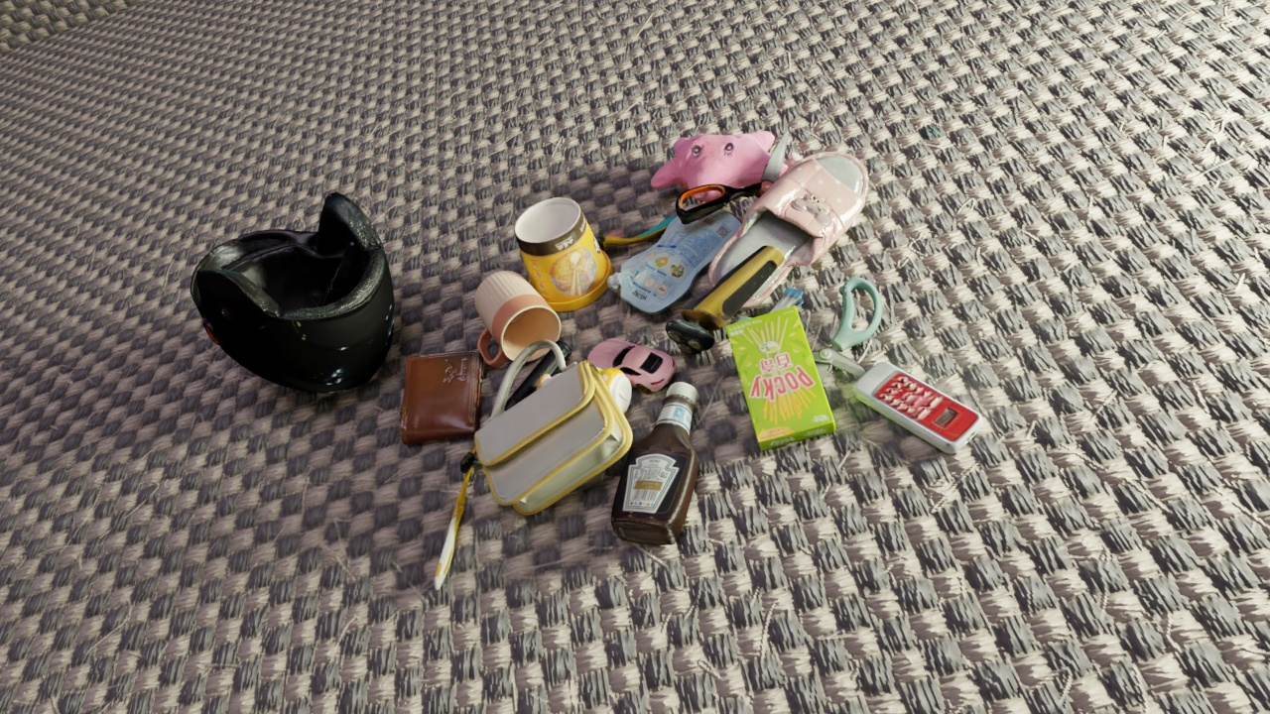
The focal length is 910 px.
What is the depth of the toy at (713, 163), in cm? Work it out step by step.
Opposite edges: (654, 174), (765, 170)
True size ≈ 15.8 cm
Size in pixels = √((765 - 654)² + (174 - 170)²) = 111 px
Depth = focal length × true size / size in pixels = 910 × 15.8 / 111 = 129.5 cm
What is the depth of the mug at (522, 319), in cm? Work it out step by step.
Opposite edges: (498, 270), (498, 368)
True size ≈ 12.8 cm
Size in pixels = 368 - 270 = 98 px
Depth = focal length × true size / size in pixels = 910 × 12.8 / 98 = 118.9 cm
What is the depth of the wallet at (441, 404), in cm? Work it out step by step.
Opposite edges: (441, 353), (441, 441)
True size ≈ 11.1 cm
Size in pixels = 441 - 353 = 88 px
Depth = focal length × true size / size in pixels = 910 × 11.1 / 88 = 114.8 cm
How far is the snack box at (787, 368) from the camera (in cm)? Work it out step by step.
Opposite edges: (763, 314), (800, 440)
True size ≈ 14.7 cm
Size in pixels = √((800 - 763)² + (440 - 314)²) = 131 px
Depth = focal length × true size / size in pixels = 910 × 14.7 / 131 = 102.1 cm
